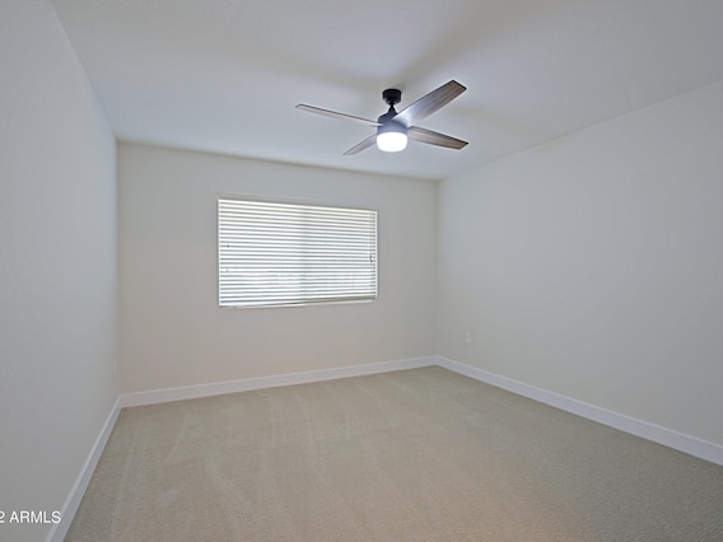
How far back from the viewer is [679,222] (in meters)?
2.56

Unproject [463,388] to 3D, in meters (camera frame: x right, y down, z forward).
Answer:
(1.08, 1.24, 3.96)

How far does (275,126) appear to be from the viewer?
312cm

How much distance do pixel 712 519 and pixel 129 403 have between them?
4244mm

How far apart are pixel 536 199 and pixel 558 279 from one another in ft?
2.65

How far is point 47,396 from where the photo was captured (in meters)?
1.68

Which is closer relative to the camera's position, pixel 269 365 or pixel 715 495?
pixel 715 495

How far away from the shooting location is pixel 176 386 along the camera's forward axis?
12.4 feet

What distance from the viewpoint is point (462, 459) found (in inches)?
96.8

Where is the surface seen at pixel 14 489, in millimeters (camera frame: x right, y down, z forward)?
(-1176, 743, 1347)

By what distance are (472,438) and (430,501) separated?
0.88 metres

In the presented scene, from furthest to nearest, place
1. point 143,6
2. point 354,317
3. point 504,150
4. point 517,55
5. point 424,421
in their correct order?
point 354,317 > point 504,150 > point 424,421 > point 517,55 > point 143,6

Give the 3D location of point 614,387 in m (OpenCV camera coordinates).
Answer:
(2.02, 0.93, 2.95)

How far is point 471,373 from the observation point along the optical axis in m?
4.40

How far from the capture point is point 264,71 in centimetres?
229

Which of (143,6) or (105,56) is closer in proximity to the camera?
(143,6)

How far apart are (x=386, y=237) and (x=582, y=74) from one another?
2800 mm

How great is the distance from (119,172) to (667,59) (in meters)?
4.22

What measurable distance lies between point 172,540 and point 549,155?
3892mm

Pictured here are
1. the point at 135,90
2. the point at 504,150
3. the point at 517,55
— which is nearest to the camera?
the point at 517,55

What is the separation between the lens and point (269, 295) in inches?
165

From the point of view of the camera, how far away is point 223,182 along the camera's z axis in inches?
156

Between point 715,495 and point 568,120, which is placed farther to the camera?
point 568,120
